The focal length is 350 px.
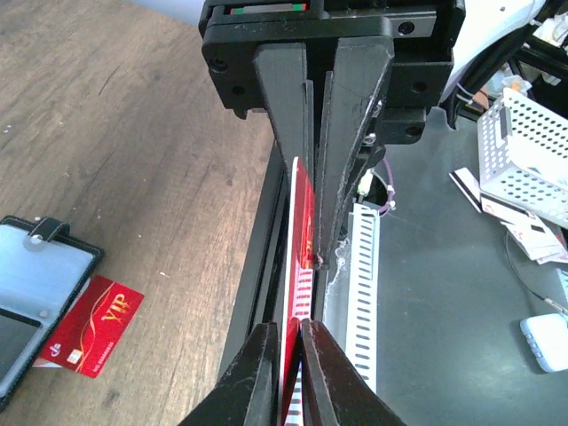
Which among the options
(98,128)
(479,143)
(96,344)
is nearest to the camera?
(96,344)

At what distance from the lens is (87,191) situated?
15.68 inches

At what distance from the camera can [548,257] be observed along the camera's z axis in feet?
1.87

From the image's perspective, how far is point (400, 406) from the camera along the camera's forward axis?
0.38m

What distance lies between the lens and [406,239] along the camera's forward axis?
1.656 ft

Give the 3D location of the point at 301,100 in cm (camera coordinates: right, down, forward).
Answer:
(0.5, -4.1, 12.2)

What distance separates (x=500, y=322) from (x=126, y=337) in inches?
18.72

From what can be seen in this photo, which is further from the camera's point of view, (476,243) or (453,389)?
(476,243)

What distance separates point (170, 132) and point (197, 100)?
8.0cm

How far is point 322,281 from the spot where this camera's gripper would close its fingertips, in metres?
0.34

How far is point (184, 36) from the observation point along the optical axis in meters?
0.60

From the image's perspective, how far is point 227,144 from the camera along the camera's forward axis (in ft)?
1.64

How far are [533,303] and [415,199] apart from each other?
0.757 ft

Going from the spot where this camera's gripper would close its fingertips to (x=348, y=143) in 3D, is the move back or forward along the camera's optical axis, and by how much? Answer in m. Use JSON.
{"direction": "forward", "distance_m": 0.024}

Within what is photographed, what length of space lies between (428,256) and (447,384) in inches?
6.66

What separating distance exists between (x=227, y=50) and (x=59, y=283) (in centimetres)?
30.5

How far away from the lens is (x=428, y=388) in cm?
39.6

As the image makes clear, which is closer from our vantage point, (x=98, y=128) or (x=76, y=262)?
(x=76, y=262)

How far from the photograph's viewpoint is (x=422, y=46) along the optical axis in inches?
5.52

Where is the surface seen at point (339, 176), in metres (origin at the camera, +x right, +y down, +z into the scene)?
(0.018, -0.014, 0.119)

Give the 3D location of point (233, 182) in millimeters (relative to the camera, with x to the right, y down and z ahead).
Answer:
(-72, -45, 468)

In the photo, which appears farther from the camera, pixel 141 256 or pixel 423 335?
pixel 423 335

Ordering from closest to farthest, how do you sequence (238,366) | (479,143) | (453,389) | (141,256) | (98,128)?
(238,366), (141,256), (453,389), (98,128), (479,143)

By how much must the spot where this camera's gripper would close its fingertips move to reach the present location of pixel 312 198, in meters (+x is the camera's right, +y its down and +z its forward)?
(0.008, -0.041, 0.020)

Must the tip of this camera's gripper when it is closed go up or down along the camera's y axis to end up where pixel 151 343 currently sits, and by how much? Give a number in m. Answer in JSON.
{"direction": "down", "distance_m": 0.089}

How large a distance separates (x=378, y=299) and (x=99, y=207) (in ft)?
1.15

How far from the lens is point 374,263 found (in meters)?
0.47
